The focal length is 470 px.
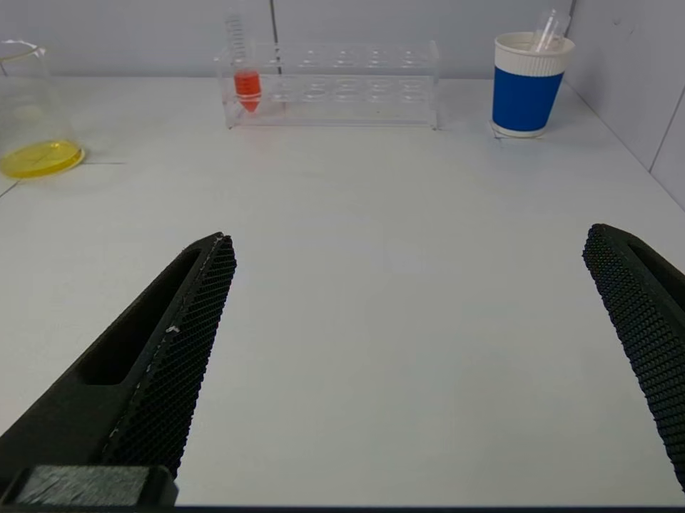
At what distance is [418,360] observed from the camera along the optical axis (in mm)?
264

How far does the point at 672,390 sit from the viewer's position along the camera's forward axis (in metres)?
0.08

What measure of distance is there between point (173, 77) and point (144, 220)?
0.37 meters

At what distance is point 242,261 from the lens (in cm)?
34.2

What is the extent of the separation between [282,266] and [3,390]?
0.17m

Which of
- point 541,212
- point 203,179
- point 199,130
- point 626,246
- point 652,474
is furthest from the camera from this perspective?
point 199,130

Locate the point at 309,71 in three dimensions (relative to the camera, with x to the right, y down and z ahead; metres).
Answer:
(-0.047, -0.266, 0.676)

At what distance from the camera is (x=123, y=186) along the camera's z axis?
0.43 m

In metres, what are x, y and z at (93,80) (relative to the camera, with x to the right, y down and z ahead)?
(-0.351, -0.248, 0.680)

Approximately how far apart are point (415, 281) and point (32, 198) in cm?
34.6

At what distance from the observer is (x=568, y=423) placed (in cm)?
22.8

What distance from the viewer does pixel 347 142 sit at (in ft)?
1.61

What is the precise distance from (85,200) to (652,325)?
1.442 feet

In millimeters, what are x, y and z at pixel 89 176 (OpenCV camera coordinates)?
(-237, -75, 452)

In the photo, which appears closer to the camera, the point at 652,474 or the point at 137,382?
the point at 137,382

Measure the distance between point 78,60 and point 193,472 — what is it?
679 millimetres

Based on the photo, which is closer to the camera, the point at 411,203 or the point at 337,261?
the point at 337,261

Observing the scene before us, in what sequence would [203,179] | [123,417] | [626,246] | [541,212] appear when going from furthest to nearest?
[203,179] > [541,212] > [626,246] > [123,417]

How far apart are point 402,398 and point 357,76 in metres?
0.49

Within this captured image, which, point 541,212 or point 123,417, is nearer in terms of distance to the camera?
point 123,417

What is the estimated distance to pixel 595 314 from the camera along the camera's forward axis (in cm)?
28.5

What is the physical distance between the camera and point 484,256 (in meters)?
0.34

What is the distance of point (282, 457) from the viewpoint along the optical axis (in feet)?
0.73
